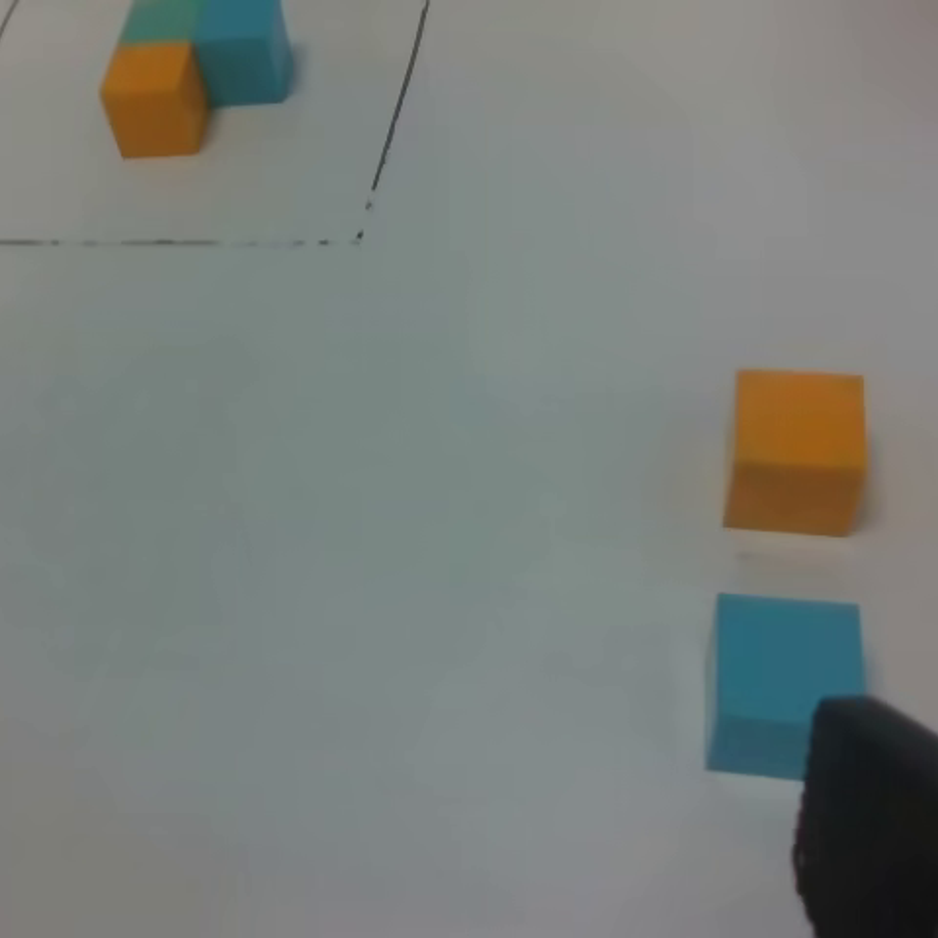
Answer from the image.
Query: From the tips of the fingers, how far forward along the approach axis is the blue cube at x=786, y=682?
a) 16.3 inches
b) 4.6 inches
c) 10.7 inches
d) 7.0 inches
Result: d
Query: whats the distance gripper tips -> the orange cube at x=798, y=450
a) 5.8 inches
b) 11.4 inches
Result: b
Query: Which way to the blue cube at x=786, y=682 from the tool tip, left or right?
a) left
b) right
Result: b
